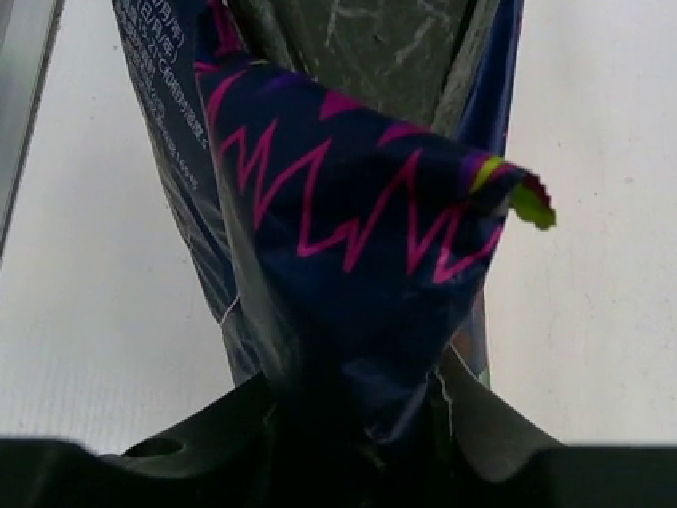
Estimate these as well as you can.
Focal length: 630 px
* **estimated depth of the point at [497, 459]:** 0.069 meters
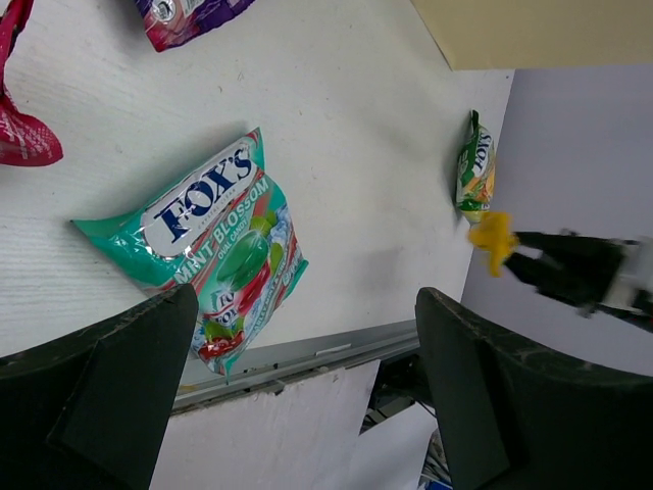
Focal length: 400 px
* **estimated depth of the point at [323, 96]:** 0.343 meters
